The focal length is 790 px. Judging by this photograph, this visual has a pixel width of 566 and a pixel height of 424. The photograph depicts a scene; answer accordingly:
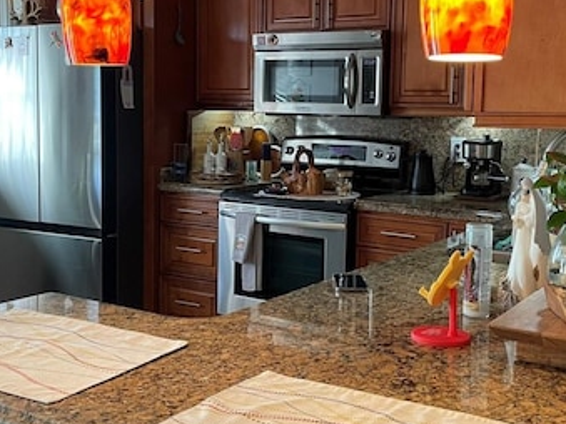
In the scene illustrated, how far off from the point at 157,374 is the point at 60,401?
0.18 metres

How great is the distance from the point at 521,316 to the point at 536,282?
0.29 m

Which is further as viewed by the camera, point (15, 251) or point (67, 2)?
point (15, 251)

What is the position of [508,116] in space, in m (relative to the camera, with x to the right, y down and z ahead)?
(0.55, -0.23, 1.92)

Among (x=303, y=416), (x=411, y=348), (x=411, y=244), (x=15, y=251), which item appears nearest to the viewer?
(x=303, y=416)

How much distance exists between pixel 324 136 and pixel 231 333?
310cm

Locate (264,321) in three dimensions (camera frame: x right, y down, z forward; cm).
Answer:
(-4, 23, 168)

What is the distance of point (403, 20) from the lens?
13.3 ft

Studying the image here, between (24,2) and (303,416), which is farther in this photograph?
(24,2)

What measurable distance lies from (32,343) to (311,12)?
319cm

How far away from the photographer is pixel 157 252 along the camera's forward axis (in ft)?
14.9

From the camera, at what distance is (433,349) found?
1.50 meters

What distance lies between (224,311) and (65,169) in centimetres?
116

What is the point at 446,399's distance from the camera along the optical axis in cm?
125

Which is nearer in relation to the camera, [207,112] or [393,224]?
[393,224]

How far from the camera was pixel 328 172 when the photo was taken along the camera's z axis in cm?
444

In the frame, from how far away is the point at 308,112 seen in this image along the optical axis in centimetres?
429

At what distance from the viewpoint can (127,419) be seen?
116 cm

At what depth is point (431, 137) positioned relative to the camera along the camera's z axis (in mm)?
4384

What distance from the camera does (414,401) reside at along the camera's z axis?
1237 mm

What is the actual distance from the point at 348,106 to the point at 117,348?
289 centimetres

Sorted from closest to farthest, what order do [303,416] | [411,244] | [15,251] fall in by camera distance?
[303,416]
[411,244]
[15,251]

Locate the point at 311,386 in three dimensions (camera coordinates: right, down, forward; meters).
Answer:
(0.05, 0.28, 1.29)
